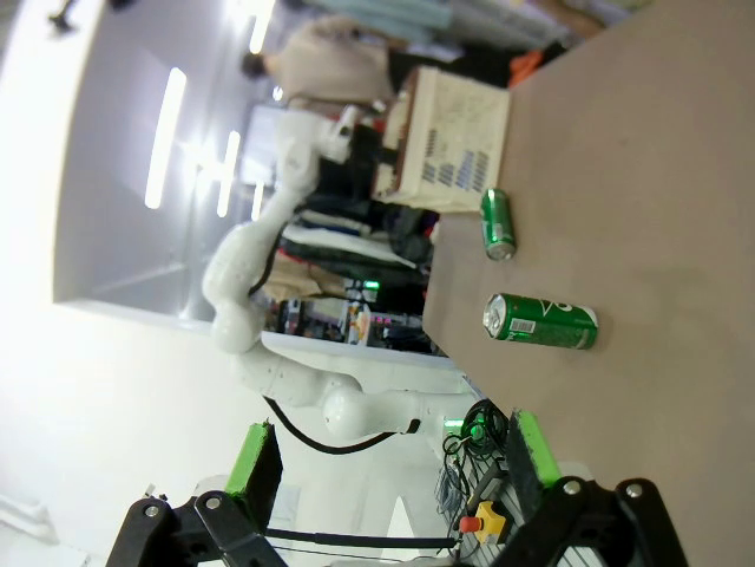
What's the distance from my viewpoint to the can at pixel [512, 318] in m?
0.430 meters
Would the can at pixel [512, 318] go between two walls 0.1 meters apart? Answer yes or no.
Yes
